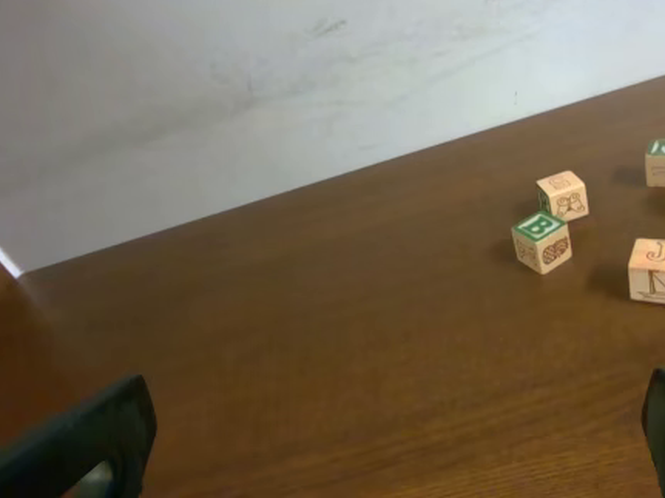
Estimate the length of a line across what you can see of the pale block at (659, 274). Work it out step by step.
Actual span: about 3.9 cm
Edges: (659, 239), (659, 302)
Apparent span = 302 - 239 = 63 px
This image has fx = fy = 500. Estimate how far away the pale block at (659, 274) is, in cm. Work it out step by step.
Depth = focal length * actual span / apparent span = 500 * 3.9 / 63 = 31.0 cm
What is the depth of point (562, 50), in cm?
57.6
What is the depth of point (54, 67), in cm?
54.9
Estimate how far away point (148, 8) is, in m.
0.53
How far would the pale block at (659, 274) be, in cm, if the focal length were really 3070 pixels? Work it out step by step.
Depth = focal length * actual span / apparent span = 3070 * 3.9 / 63 = 190.0 cm
